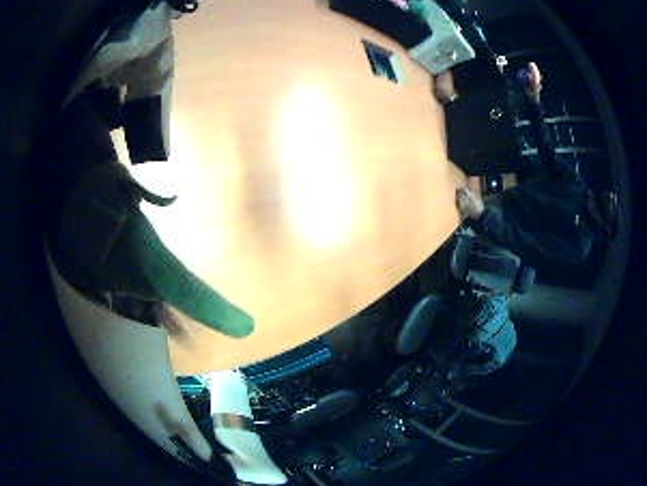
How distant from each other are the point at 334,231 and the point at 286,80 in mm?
303

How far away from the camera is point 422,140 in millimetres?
362

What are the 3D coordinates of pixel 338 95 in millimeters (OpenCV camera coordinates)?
(26, -297, 240)

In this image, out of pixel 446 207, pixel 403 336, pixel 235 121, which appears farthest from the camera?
pixel 403 336

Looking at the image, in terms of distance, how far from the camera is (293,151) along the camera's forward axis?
23.8cm

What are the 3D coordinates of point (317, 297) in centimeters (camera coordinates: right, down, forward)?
(-1.3, 10.9, 31.7)

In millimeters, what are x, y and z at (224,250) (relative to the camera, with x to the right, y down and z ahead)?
(-154, 17, 232)

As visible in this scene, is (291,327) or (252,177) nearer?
(252,177)

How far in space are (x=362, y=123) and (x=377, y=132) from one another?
45 mm

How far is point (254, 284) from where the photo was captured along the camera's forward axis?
263 millimetres

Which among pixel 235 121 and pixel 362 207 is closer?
pixel 235 121

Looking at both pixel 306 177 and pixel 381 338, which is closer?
pixel 306 177

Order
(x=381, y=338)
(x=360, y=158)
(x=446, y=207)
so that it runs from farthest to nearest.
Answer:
(x=381, y=338)
(x=446, y=207)
(x=360, y=158)

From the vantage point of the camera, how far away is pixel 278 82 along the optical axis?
19.2 cm

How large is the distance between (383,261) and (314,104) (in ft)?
1.22

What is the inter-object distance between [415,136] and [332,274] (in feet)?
1.44

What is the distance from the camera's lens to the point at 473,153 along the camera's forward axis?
1.105 feet

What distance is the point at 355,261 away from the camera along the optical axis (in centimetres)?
33.7

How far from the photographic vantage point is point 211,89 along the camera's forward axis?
0.15 m

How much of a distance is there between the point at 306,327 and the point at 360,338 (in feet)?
4.23

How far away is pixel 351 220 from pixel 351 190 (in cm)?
6.0

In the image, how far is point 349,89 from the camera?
0.798ft

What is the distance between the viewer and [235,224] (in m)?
0.23
